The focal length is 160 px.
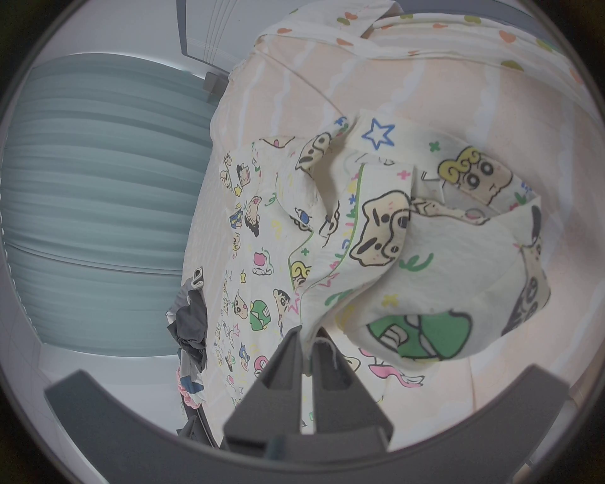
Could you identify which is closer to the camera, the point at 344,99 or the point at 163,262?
the point at 344,99

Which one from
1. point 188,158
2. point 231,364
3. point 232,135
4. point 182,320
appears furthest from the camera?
point 188,158

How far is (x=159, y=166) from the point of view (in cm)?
94.7

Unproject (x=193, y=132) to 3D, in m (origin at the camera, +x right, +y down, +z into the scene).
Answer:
(-0.863, -0.871, 0.997)

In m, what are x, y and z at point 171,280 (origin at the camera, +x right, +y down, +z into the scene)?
(-1.353, 0.392, 1.388)

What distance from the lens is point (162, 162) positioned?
0.943 meters

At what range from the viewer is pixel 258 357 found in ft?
0.726

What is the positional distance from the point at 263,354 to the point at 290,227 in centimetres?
19.6

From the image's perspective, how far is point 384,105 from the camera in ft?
0.374

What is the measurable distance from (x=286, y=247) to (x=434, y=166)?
0.497 ft

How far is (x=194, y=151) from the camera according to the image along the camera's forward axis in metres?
1.070

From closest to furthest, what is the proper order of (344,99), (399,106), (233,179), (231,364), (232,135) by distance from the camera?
(399,106), (344,99), (232,135), (233,179), (231,364)

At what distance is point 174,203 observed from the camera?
1.141m

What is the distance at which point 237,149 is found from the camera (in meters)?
0.232

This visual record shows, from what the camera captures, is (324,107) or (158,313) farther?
(158,313)

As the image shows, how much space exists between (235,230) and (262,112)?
0.195 m

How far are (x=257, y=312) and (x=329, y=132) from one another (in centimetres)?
24.1

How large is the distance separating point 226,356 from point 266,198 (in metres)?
0.395

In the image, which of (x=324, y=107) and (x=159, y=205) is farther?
(x=159, y=205)

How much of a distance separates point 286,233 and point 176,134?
1471 mm

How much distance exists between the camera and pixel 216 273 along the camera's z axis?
43.4 cm

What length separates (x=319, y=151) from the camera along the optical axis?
0.115 meters

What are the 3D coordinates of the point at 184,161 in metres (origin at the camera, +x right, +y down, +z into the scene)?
(-0.944, -0.652, 1.053)
